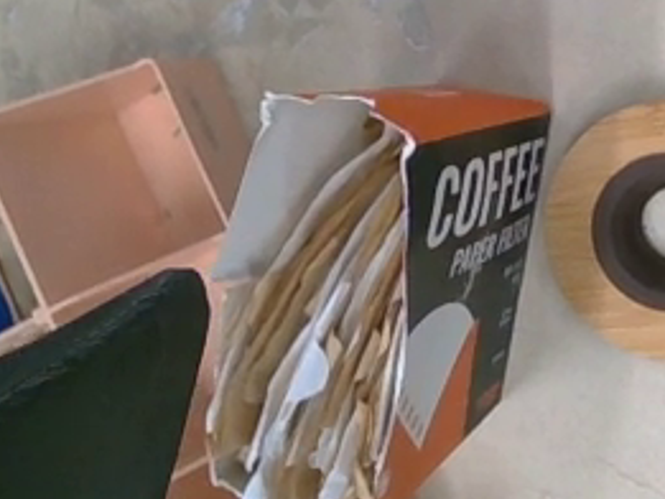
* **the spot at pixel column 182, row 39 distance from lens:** 48 cm
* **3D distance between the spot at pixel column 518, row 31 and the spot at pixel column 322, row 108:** 12 cm
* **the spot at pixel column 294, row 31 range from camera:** 45 cm
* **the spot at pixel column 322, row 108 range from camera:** 32 cm
